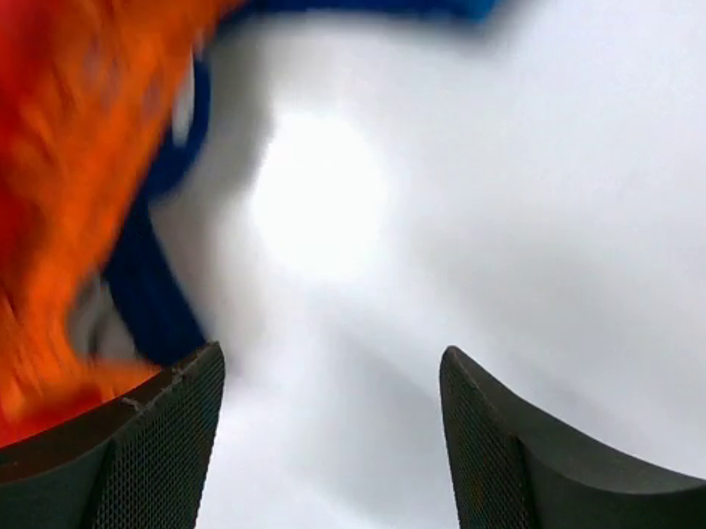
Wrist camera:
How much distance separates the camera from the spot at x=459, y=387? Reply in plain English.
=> The camera's distance to the spot at x=459, y=387 comes out to 11.9 cm.
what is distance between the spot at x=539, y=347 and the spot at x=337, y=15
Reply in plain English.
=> The vector from the spot at x=539, y=347 to the spot at x=337, y=15 has a length of 15.4 cm.
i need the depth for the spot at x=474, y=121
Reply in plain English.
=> The range from the camera to the spot at x=474, y=121 is 23.3 cm.
